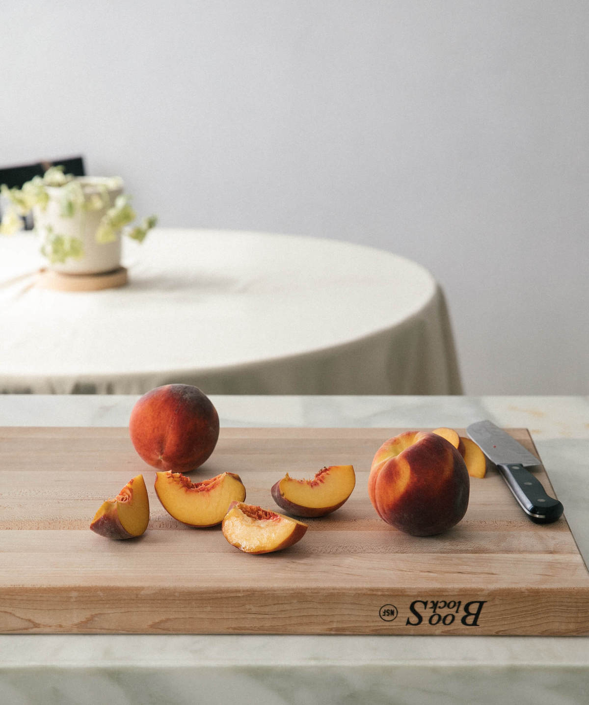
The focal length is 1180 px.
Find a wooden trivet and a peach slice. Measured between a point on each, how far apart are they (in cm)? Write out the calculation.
Wooden trivet: at (82, 280), depth ≈ 181.9 cm
Peach slice: at (198, 497), depth ≈ 87.7 cm
Offset in the image plane ≈ 33.8 cm
Depth offset = 181.9 − 87.7 = 94.2 cm
Straight-line distance = √(offset in the image plane² + depth offset²) = √(33.8² + 94.2²) = 100.1 cm
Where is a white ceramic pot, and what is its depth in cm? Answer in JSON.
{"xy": [81, 227], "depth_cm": 179.8}
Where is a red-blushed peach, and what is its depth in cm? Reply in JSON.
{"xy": [419, 483], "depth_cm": 83.8}
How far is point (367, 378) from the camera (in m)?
1.549
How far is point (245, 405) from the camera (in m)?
1.208
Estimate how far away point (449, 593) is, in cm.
80.2
